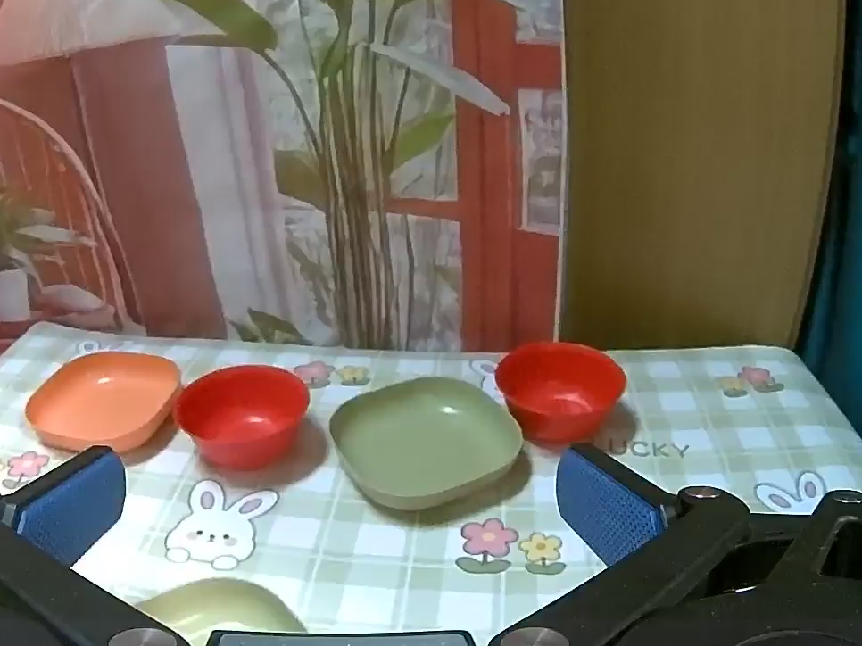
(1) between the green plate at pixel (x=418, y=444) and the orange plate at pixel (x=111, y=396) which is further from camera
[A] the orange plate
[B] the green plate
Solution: A
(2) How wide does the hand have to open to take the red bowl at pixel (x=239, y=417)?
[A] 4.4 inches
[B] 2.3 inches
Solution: A
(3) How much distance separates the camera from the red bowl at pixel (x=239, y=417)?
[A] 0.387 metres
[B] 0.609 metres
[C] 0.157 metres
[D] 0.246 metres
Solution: B
